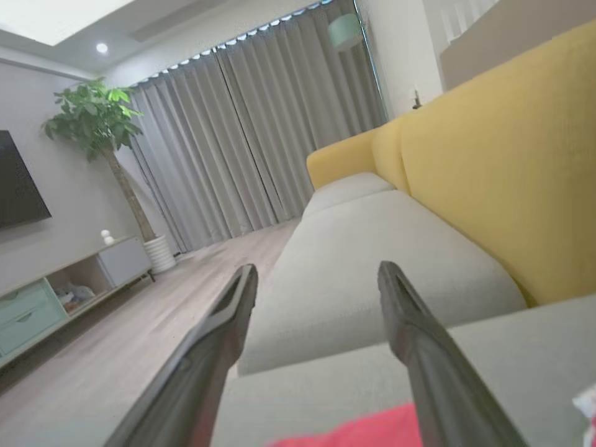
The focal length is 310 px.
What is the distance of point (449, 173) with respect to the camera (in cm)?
83.2

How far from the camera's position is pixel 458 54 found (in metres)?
1.296

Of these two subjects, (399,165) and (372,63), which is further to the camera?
(372,63)

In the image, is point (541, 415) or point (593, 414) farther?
point (541, 415)

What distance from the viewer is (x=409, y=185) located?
4.821 ft

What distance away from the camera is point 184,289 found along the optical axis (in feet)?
7.684

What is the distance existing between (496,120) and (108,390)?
1636mm

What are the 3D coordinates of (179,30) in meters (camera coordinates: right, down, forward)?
(-1.275, -2.076, 3.466)

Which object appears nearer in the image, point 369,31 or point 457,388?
point 457,388

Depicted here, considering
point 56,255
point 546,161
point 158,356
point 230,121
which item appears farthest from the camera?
point 230,121

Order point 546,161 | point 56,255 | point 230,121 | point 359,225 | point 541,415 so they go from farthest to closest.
point 230,121 > point 56,255 > point 359,225 > point 546,161 > point 541,415

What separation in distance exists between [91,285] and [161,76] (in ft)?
7.998

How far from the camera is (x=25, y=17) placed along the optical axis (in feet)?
7.973

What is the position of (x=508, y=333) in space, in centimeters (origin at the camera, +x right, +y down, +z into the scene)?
(23.6, 12.3, 31.8)

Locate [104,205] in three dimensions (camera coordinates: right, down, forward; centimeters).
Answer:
(-193.5, -17.3, 315.2)

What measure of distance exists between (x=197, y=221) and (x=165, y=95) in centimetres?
147.8

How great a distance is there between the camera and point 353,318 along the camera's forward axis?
536mm

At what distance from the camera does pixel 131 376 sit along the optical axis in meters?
1.307

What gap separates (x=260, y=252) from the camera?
104.46 inches

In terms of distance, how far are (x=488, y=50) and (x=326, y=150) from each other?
186.8 cm

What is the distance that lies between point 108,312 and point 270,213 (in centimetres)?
197.1

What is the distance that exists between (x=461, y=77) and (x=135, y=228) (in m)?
3.354

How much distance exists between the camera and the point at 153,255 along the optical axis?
3.183 metres
